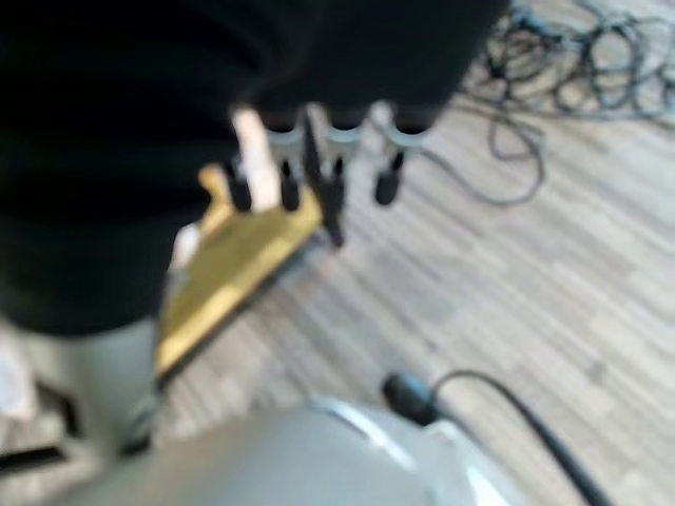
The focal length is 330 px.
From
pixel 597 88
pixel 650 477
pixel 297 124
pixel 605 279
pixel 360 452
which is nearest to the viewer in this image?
pixel 297 124

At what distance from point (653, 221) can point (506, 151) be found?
0.293m

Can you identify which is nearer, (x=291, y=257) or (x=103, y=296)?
(x=103, y=296)

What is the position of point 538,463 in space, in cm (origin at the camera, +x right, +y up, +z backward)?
(34.3, -30.8, -52.9)

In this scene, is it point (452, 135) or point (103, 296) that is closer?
point (103, 296)

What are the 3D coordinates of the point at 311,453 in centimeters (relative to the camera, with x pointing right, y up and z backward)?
(-0.4, -7.4, -13.3)

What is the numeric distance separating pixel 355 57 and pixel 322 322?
59.2cm

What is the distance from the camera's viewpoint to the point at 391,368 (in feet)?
1.976

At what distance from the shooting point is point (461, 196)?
686mm

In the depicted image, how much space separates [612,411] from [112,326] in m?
0.722

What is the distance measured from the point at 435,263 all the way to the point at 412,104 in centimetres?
59.4

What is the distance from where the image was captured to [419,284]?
0.643m

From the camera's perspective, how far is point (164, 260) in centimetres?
8.8

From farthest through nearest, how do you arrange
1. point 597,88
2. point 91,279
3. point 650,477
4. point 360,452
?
point 597,88
point 650,477
point 360,452
point 91,279

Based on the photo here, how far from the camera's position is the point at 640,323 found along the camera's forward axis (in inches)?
22.54

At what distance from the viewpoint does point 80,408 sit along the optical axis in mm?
133

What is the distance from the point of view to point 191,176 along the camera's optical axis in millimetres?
67

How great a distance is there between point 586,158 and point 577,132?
65 mm

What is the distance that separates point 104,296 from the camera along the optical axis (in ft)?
0.305

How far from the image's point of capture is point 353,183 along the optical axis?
0.735 metres

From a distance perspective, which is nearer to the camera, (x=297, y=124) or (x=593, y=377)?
(x=297, y=124)

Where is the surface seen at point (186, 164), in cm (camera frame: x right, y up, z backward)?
(-2.6, 2.0, -6.4)

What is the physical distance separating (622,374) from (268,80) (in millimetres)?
737
